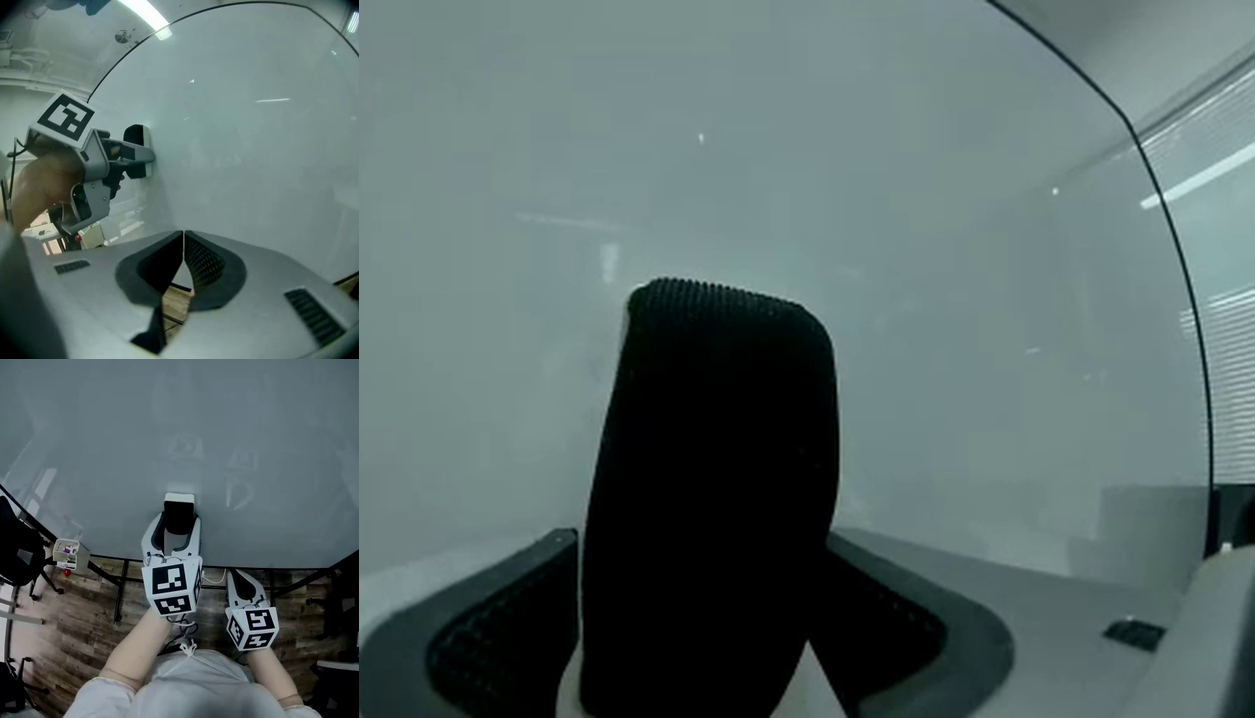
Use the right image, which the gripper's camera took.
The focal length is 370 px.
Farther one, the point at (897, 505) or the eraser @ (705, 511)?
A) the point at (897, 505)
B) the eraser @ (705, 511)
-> A)
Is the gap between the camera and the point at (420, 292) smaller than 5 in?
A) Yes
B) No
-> A)
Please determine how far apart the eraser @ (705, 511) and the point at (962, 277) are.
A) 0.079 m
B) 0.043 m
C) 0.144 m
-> C)
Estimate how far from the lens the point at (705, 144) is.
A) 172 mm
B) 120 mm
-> B)
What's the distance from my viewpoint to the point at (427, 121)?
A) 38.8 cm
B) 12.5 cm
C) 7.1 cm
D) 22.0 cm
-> C)
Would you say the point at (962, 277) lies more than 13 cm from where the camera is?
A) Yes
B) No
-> A)
